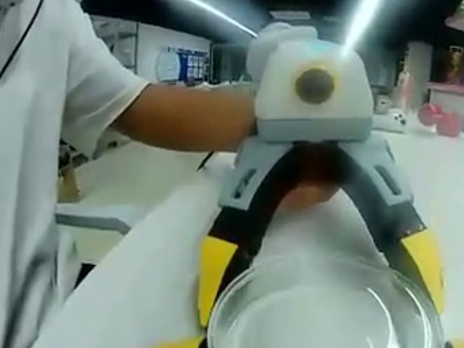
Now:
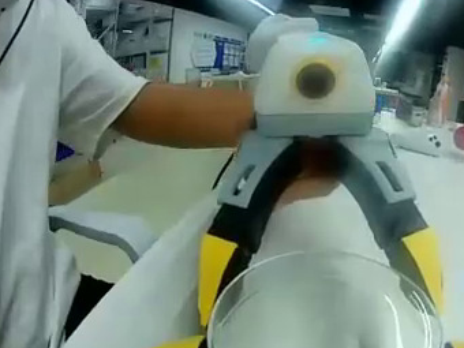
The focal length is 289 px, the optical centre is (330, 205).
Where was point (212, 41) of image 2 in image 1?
[176, 54]
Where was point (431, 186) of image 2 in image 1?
[400, 152]
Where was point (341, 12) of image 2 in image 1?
[302, 16]
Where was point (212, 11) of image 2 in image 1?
[175, 24]
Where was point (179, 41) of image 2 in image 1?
[144, 56]
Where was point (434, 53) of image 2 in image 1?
[396, 49]
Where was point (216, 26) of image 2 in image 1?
[179, 39]
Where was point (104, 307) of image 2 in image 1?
[127, 247]
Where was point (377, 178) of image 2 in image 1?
moved
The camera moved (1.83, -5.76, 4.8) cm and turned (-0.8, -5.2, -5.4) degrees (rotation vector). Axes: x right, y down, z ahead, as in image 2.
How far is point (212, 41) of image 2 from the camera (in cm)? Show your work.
Match in image 1: (176, 54)
Lens distortion: too large to triangulate
Depth ~ 508.5 cm
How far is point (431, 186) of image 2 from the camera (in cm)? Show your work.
Match in image 1: (400, 152)
Lens distortion: too large to triangulate
Depth ~ 44.5 cm
